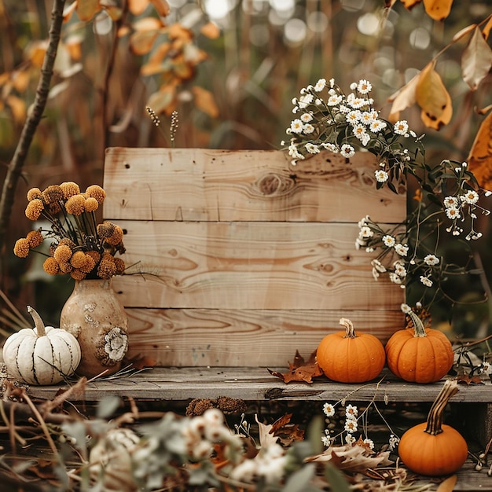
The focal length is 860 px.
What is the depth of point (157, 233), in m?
1.253
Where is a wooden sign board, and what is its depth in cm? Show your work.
Location: (245, 254)
Edges: (125, 244), (403, 291)
Size in pixels = sqrt((403 - 125)^2 + (291 - 244)^2) = 282 px
Physical size: about 41.1 cm
Depth = focal length * physical size / size in pixels = 860 * 41.1 / 282 = 125.3 cm
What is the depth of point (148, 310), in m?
1.253
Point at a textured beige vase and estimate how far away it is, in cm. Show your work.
Location: (97, 326)
Edges: (87, 280), (106, 374)
Size in pixels = sqrt((106 - 87)^2 + (374 - 280)^2) = 96 px
Physical size: about 13.0 cm
Depth = focal length * physical size / size in pixels = 860 * 13.0 / 96 = 116.5 cm
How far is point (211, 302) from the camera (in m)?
1.252
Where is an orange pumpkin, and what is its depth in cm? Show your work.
Location: (435, 441)
Edges: (425, 474), (451, 380)
Size in pixels = sqrt((451 - 425)^2 + (474 - 380)^2) = 98 px
Physical size: about 12.1 cm
Depth = focal length * physical size / size in pixels = 860 * 12.1 / 98 = 106.2 cm
